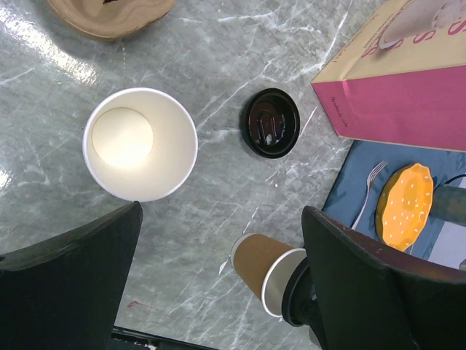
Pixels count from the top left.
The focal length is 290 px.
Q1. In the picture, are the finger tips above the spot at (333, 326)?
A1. Yes.

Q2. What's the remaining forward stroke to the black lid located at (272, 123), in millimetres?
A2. Approx. 222 mm.

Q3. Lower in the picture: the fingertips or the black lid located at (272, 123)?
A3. In the picture, the fingertips appear lower than the black lid located at (272, 123).

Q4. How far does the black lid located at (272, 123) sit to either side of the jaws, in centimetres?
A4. For the black lid located at (272, 123): 5.8 cm to the right.

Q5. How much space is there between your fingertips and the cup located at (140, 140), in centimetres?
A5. My estimate: 18.9 cm.

